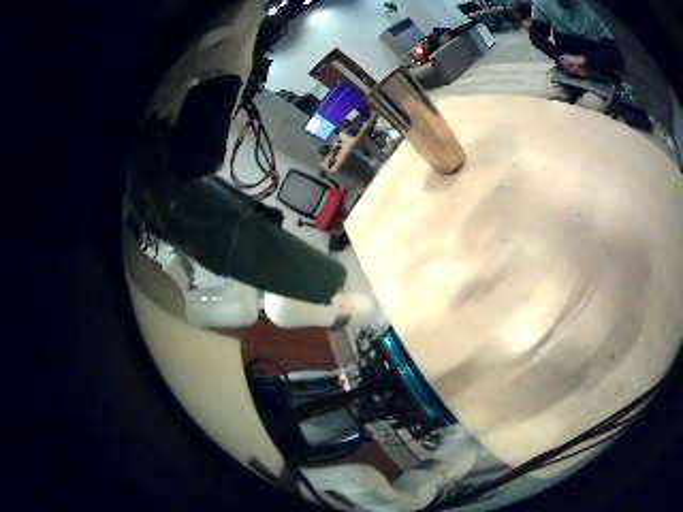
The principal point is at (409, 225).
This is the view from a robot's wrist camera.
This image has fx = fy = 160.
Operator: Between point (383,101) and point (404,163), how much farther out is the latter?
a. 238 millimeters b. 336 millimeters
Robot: b. 336 millimeters
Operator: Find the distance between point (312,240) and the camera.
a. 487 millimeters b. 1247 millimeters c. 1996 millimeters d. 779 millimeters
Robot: c. 1996 millimeters
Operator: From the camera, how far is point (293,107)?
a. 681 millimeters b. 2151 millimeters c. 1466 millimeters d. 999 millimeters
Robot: c. 1466 millimeters
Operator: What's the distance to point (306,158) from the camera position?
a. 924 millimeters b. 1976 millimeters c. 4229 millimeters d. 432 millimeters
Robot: b. 1976 millimeters
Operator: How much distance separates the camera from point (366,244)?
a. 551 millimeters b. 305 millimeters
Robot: a. 551 millimeters
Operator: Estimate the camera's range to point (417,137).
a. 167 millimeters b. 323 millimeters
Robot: b. 323 millimeters
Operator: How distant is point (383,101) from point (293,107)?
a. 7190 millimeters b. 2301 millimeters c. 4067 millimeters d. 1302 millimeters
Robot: b. 2301 millimeters
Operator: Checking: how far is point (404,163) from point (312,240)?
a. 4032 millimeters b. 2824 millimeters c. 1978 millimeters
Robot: c. 1978 millimeters
